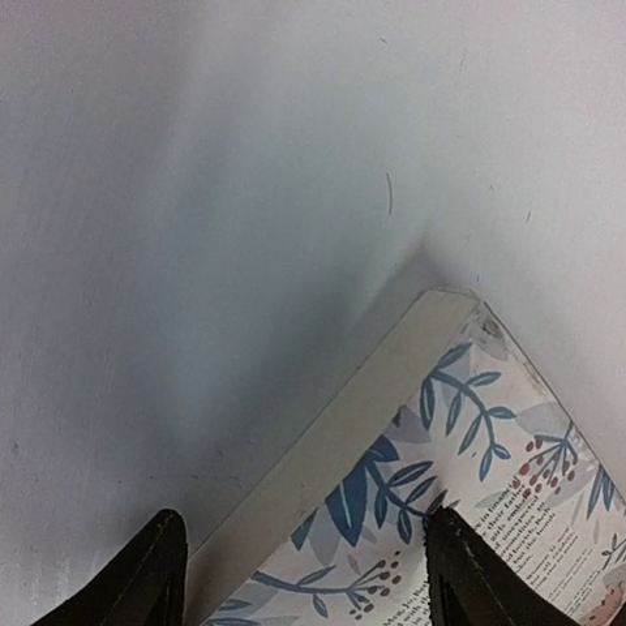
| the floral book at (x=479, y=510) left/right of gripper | right |
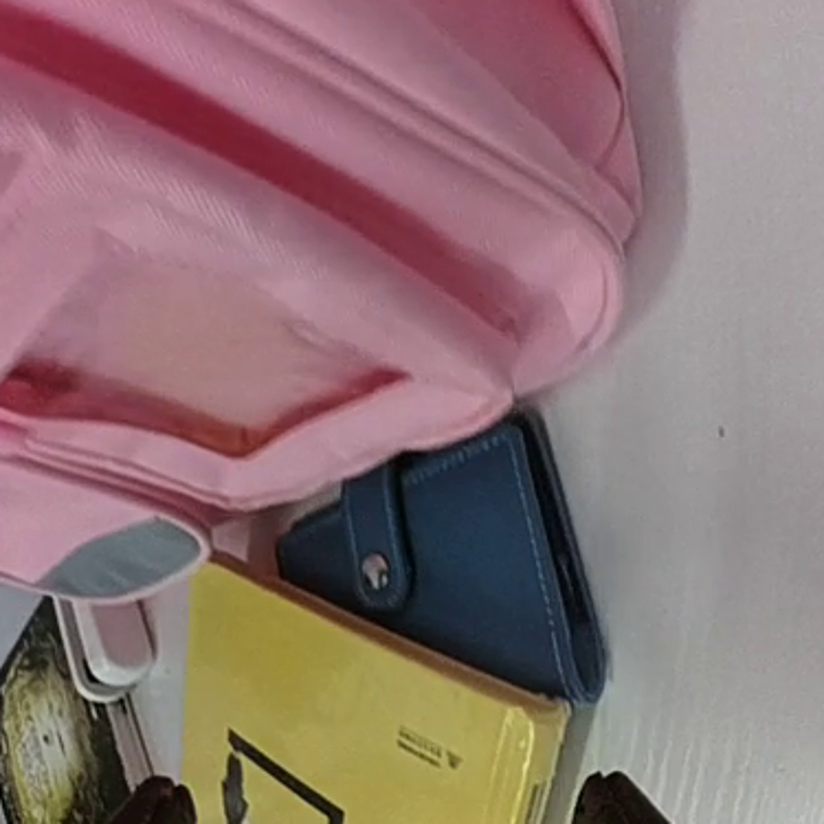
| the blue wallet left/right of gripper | right |
